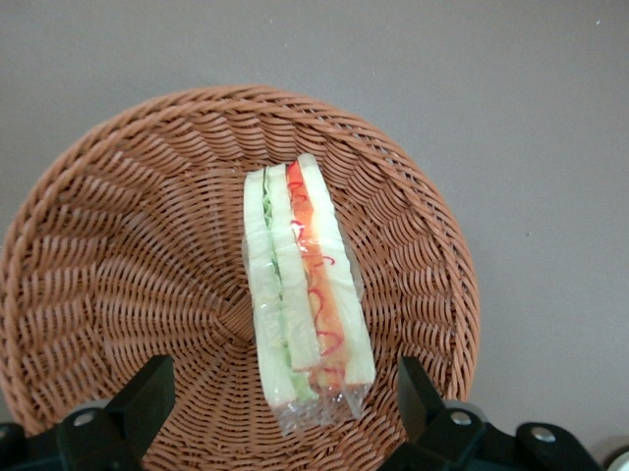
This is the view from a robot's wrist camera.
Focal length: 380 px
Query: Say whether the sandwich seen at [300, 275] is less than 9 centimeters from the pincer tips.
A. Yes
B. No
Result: A. Yes
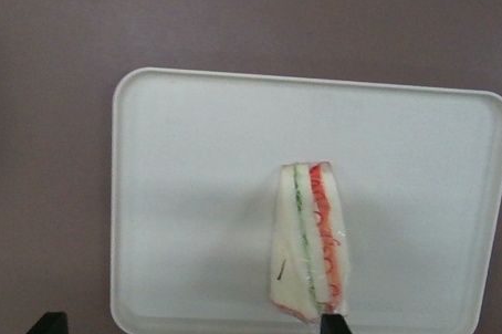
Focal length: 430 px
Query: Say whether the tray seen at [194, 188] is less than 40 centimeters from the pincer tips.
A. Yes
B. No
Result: A. Yes
